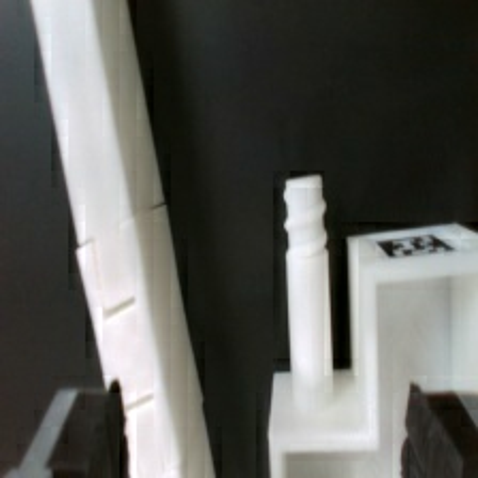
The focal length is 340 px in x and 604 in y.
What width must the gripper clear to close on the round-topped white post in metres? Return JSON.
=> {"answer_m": 0.013}
